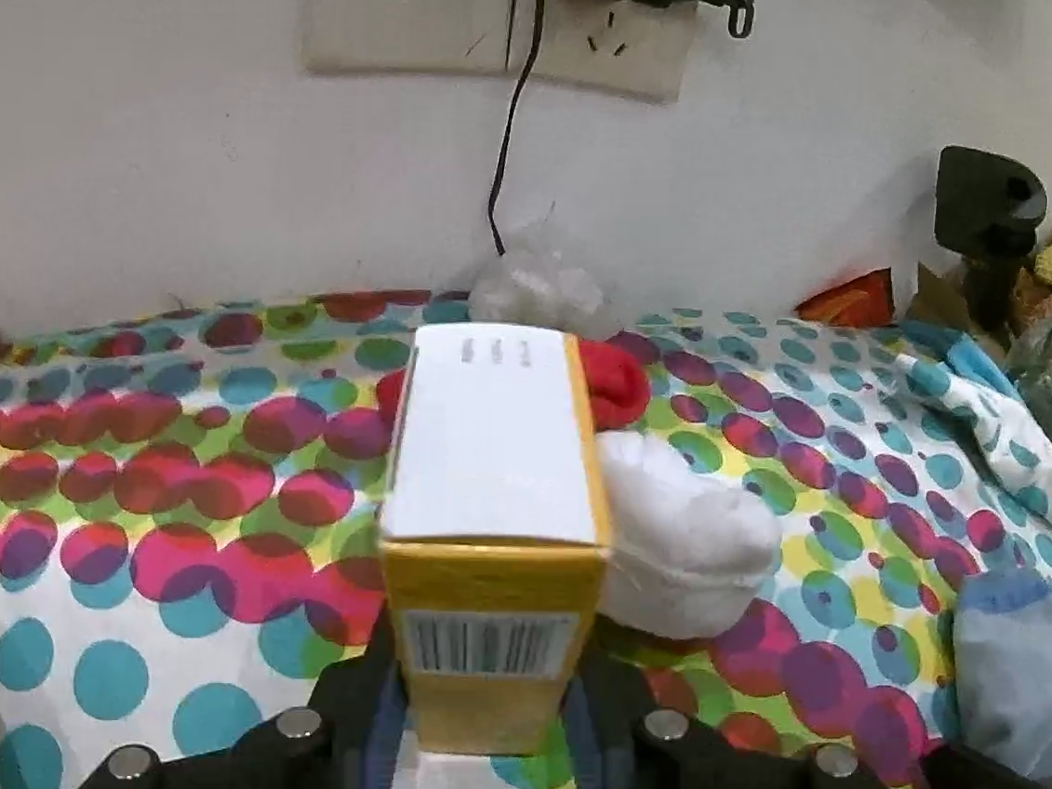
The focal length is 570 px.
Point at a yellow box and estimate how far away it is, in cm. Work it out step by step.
Pixel: (492, 510)
Endpoints: (381, 539), (608, 539)
Size in pixels = 608 − 381 = 227 px
Actual size ≈ 2.8 cm
Depth = focal length × actual size ÷ size in pixels = 570 × 2.8 ÷ 227 = 7.0 cm
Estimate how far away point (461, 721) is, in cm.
10.9
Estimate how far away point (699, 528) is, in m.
0.121
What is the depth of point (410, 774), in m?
0.121
